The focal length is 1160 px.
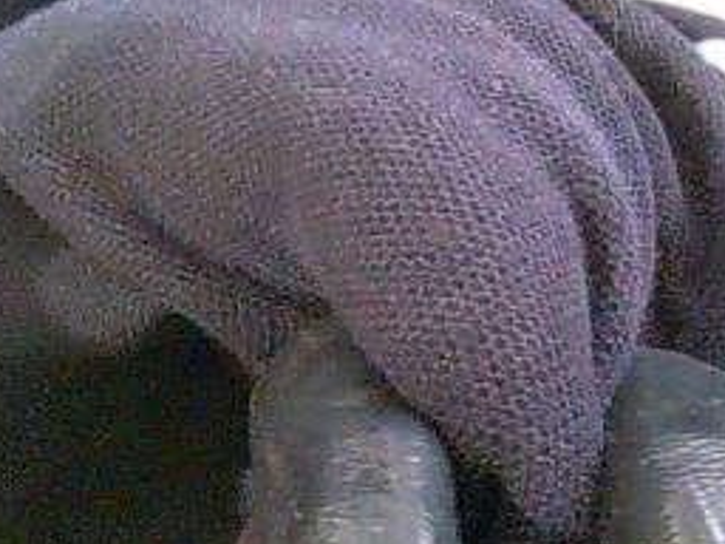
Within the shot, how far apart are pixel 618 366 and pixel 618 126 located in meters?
0.027

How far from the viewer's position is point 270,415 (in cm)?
7.5

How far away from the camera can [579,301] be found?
7.9 cm

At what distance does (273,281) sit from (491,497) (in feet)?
0.075

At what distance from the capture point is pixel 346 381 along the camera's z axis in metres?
0.075

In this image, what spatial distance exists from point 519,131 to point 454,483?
0.027 m

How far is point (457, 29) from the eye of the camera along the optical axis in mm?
95

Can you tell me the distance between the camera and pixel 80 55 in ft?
0.315

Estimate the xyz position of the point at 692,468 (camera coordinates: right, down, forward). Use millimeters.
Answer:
(20, 12, 70)

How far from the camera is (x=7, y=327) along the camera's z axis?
0.114m

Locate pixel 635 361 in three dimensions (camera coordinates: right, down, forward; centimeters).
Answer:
(2.0, 0.6, 8.5)

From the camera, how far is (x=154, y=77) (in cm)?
9.1

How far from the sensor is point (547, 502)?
7.4 cm

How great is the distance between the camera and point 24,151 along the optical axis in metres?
0.097

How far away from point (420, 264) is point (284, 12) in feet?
0.103

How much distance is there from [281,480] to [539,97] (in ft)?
0.123

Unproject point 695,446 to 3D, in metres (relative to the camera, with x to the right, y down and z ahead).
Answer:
(0.021, 0.011, 0.072)
